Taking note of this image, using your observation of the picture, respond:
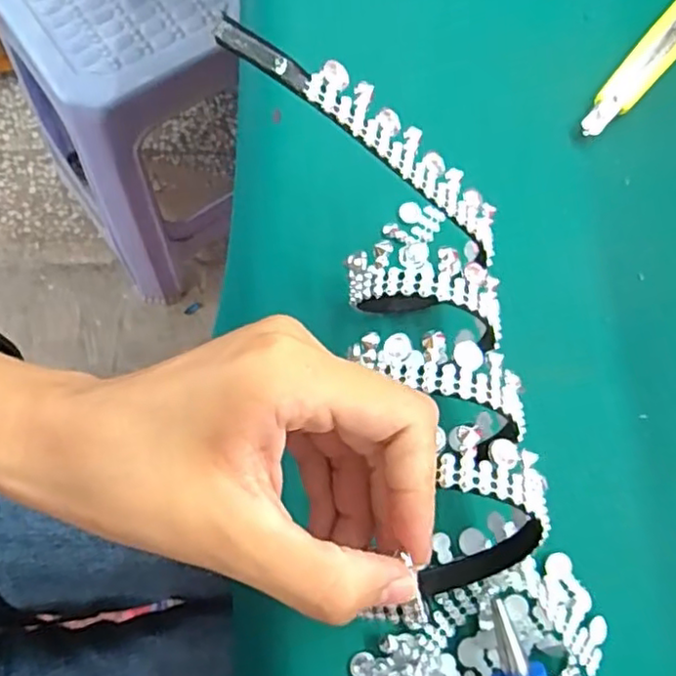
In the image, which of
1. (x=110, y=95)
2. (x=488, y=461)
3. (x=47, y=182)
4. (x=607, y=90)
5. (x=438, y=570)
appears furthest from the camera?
(x=47, y=182)

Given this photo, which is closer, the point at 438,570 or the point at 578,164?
the point at 438,570

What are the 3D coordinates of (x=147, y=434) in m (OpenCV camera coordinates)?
(-0.050, 0.025, 0.171)

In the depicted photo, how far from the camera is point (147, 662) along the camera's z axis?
1.193 feet

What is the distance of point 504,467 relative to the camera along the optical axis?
20.4cm

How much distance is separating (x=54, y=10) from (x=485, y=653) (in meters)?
0.754

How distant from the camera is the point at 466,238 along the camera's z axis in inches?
9.10

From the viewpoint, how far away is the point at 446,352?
0.214 meters

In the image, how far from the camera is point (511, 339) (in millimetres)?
268

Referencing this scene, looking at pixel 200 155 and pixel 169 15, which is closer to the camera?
pixel 169 15

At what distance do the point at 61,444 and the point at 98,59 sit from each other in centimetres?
63.4

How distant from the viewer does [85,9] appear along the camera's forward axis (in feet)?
2.317

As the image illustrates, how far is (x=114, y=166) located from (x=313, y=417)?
634 millimetres

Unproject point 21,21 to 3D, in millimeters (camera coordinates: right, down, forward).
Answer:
(-348, -347, 709)

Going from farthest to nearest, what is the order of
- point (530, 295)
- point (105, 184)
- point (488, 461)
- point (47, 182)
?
point (47, 182)
point (105, 184)
point (530, 295)
point (488, 461)

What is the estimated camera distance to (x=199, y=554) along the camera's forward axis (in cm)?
16.6

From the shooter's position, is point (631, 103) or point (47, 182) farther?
point (47, 182)

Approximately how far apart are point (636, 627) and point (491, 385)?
121 mm

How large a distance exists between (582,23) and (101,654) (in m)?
0.434

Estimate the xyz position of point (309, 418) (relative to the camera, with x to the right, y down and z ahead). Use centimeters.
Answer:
(-0.7, 2.1, 16.8)

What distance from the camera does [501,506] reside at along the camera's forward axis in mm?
250

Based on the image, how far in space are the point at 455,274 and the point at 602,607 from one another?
14.1 cm

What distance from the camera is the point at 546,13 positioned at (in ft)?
1.052
